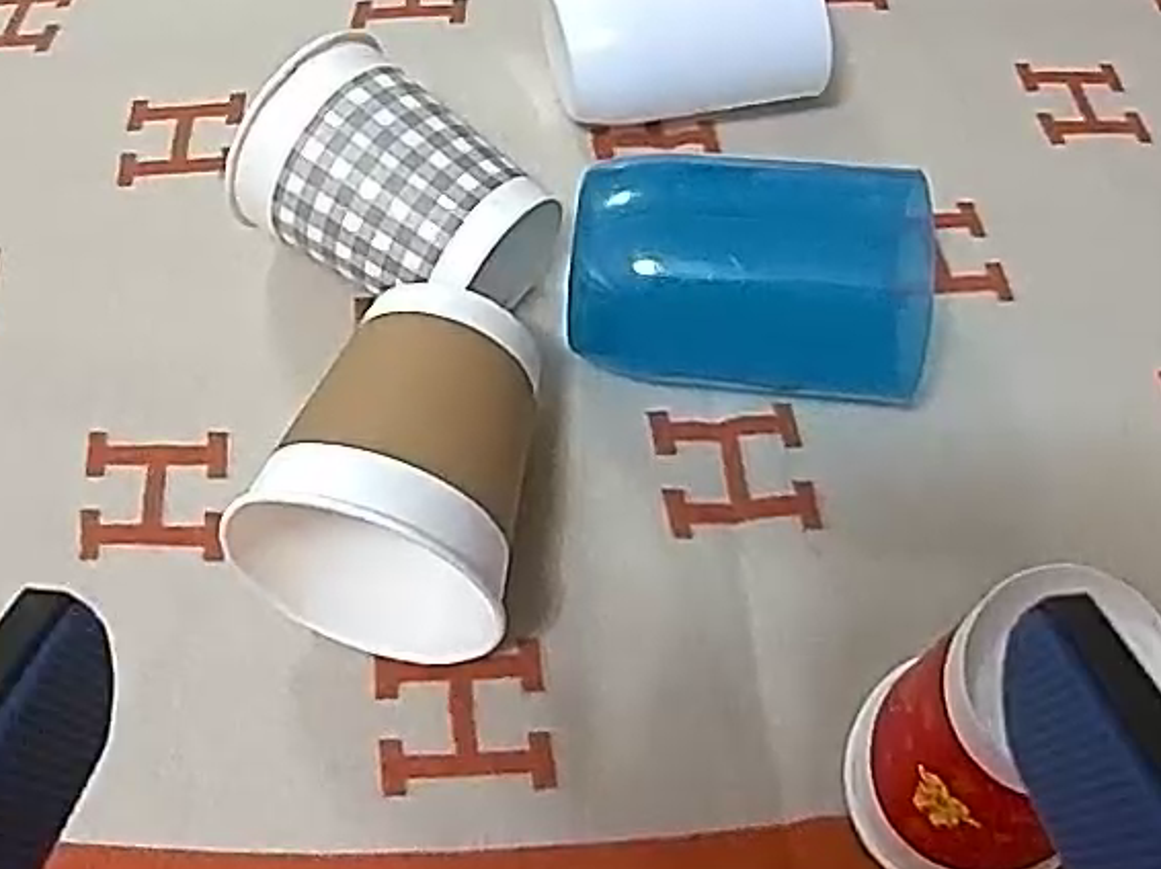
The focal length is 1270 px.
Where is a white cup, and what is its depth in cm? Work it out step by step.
Position in the image: (690, 27)
Endpoints: (548, 53), (830, 9)
Size in the image = sqrt((830 - 548)**2 + (53 - 9)**2) = 285 px
Actual size ~ 10.0 cm
Depth = focal length * actual size / size in the image = 1270 * 10.0 / 285 = 44.6 cm
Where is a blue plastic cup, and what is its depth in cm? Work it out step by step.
Position in the image: (751, 283)
Endpoints: (569, 265), (936, 288)
Size in the image = sqrt((936 - 569)**2 + (288 - 265)**2) = 368 px
Actual size ~ 10.5 cm
Depth = focal length * actual size / size in the image = 1270 * 10.5 / 368 = 36.2 cm
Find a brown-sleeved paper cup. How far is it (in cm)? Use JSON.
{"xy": [403, 478], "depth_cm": 29.9}
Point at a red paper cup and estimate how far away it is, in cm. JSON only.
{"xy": [956, 765], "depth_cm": 25.3}
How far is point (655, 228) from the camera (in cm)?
36.0
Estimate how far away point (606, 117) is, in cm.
44.2
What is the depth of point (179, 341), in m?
0.400
